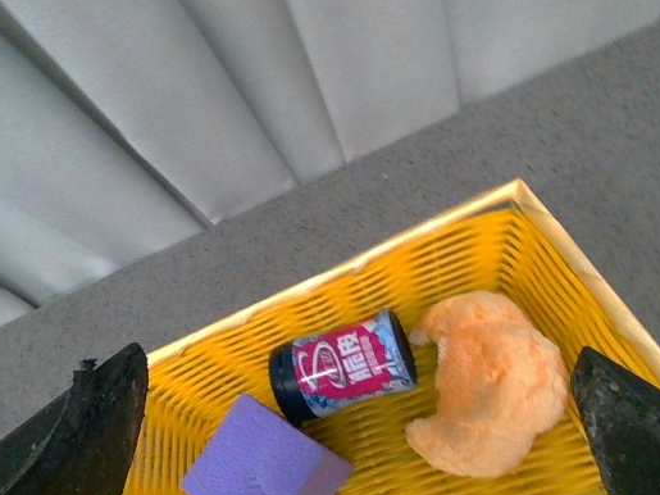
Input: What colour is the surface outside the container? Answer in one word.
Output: Grey
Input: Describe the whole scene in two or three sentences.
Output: A yellow basket sits on a speckled grey surface, with pale, folded fabric behind it. Inside are a small container with black ends and a pink and blue label, a purple block, and a fuzzy orange object with a curved shape. Dark gripper fingers show at the left and right edges of the photo.
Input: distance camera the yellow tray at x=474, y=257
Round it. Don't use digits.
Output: Twelve inches.
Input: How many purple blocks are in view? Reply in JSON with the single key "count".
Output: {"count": 1}
